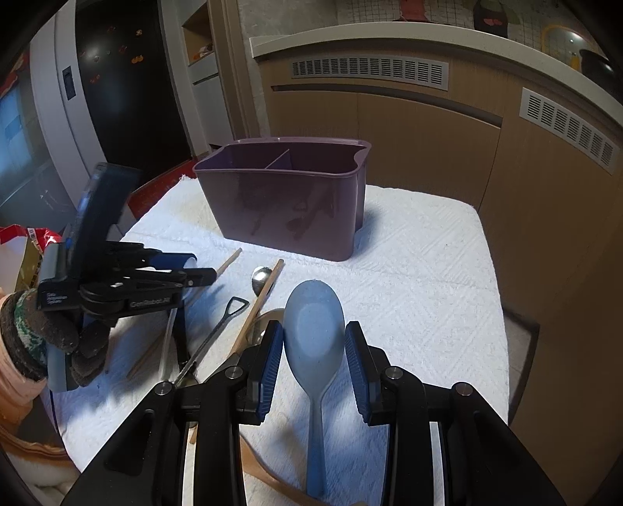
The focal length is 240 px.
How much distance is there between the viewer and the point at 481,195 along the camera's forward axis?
0.52 metres

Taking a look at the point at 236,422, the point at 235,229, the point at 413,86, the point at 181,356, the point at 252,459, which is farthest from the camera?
the point at 413,86

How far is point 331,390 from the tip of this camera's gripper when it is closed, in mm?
76

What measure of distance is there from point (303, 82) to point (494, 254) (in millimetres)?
883

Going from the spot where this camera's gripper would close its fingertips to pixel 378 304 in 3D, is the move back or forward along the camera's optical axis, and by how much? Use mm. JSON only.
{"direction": "forward", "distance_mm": 90}

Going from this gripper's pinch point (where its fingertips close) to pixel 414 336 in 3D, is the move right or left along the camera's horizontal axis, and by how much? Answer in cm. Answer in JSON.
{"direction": "right", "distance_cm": 9.0}

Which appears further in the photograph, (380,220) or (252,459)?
(380,220)

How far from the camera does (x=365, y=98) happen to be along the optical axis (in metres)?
0.60

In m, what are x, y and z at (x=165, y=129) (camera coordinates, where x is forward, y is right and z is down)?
(1.707, -1.403, -1.283)

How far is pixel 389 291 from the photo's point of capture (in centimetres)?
22.7

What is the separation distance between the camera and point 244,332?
20.7 centimetres

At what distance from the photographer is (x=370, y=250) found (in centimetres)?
26.9

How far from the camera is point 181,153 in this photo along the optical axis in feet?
6.46

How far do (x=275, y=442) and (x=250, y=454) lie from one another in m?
0.02

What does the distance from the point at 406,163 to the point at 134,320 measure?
764 millimetres

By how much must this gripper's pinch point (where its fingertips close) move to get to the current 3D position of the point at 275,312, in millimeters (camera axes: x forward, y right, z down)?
(91, -36, 9)

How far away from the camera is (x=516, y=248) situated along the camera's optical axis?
1.676 ft

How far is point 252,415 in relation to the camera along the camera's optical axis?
0.197 ft

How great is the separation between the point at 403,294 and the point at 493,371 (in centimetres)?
12.0

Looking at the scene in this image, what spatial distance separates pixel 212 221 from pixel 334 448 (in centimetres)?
33.2

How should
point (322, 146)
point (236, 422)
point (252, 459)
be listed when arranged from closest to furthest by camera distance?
point (236, 422) → point (252, 459) → point (322, 146)

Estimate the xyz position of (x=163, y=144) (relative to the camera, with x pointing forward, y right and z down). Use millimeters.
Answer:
(1783, -1438, -1162)

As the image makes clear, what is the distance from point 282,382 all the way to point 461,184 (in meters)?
0.67

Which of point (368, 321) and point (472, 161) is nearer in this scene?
point (368, 321)

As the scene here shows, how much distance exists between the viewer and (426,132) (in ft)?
1.77

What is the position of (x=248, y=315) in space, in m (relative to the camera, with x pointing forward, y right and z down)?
(0.219, -0.061, 0.049)

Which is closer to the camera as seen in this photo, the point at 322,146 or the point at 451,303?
the point at 451,303
